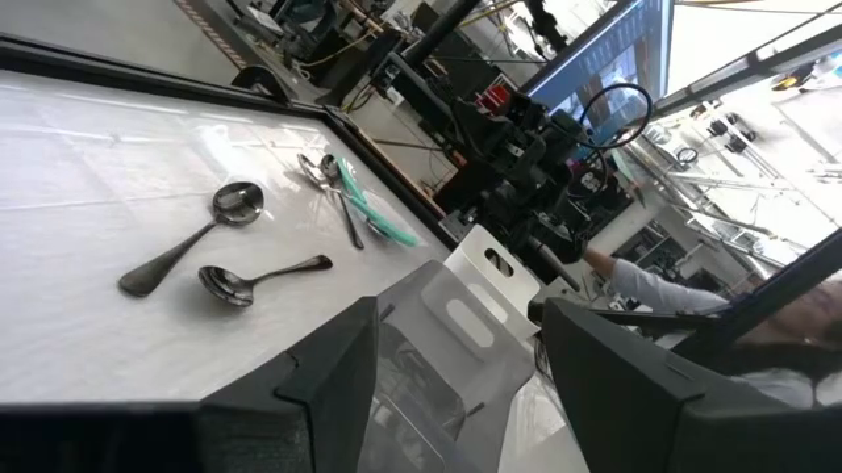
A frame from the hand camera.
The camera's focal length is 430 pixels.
Moving straight along its axis, the tool tip reaches the level of the spoon near (238, 199) after 10.3 inches.
To center on the spoon near (238, 199), the arm must translate left.
